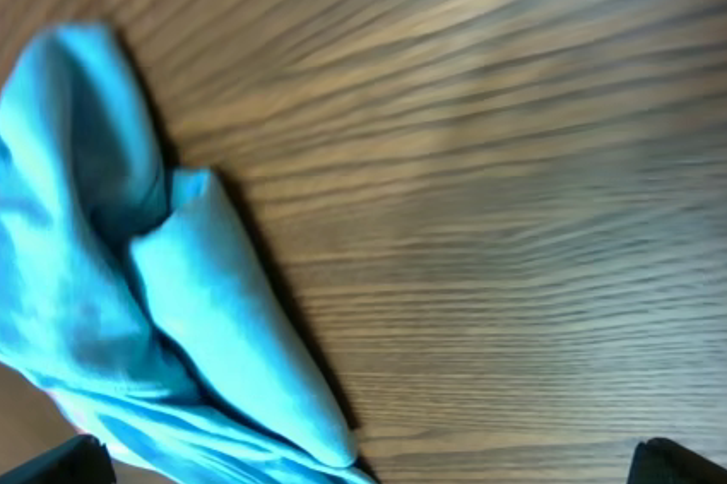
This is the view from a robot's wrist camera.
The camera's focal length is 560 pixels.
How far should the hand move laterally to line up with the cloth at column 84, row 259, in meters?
left by 0.107 m
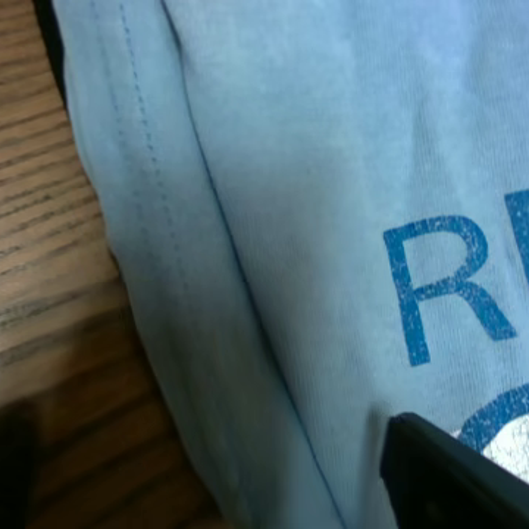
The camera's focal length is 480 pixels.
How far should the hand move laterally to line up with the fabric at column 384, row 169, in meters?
right by 0.041 m
